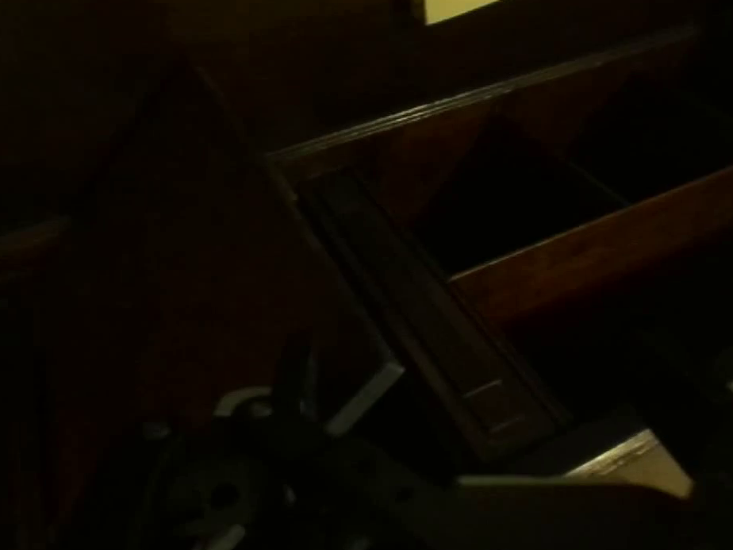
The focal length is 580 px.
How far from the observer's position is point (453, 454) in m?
0.244

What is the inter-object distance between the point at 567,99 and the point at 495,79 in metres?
0.070

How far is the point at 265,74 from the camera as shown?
12.76 inches

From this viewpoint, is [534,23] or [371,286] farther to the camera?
[534,23]

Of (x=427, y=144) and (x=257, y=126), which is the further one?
(x=427, y=144)

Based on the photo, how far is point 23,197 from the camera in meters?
0.309

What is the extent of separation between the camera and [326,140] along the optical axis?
0.365m

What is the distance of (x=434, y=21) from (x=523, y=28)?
83 millimetres

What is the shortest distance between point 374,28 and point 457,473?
0.802ft

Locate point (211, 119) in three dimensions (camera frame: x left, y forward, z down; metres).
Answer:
(0.072, 0.273, -0.073)

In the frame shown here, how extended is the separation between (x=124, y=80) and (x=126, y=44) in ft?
0.059

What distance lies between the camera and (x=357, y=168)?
1.279 ft

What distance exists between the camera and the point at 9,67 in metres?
0.270

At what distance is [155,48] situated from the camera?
11.48 inches

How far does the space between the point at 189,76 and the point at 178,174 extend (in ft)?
0.183

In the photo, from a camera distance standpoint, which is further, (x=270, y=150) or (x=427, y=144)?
(x=427, y=144)

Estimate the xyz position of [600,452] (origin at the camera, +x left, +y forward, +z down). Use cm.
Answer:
(-9.1, 22.6, 6.9)

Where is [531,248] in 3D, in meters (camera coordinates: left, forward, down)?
(-0.088, 0.311, -0.014)

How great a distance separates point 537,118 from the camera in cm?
42.7

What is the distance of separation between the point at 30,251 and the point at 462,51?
0.282 m

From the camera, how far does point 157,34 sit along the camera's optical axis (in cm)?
28.8

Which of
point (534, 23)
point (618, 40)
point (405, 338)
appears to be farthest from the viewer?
point (618, 40)

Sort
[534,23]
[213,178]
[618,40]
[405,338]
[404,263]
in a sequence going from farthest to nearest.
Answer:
[618,40], [534,23], [404,263], [405,338], [213,178]
